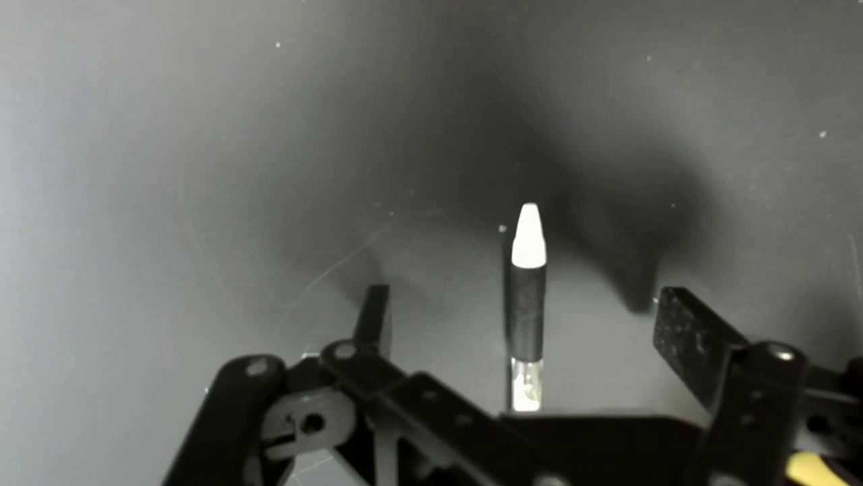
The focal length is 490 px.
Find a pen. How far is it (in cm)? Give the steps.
Position in the image: (526, 284)
Edge pixels: (508, 306), (543, 308)
Apparent size = sqrt((543 - 508)**2 + (308 - 306)**2) = 35 px
True size ~ 1.2 cm
Depth = focal length * true size / apparent size = 490 * 1.2 / 35 = 16.8 cm
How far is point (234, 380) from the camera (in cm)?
10.3
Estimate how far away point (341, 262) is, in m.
0.164
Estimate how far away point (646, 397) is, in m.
0.186
